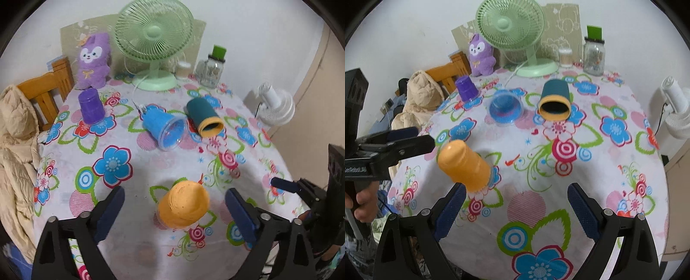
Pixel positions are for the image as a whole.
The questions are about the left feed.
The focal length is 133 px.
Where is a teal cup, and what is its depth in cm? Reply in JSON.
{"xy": [203, 117], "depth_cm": 29.7}
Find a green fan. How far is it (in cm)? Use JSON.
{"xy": [154, 43], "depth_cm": 25.5}
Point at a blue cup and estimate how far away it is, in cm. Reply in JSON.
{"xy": [164, 128], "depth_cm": 23.9}
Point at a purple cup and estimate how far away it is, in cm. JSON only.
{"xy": [90, 106], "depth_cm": 25.6}
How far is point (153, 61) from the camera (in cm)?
32.8
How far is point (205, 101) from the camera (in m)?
0.336
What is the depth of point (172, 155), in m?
0.283
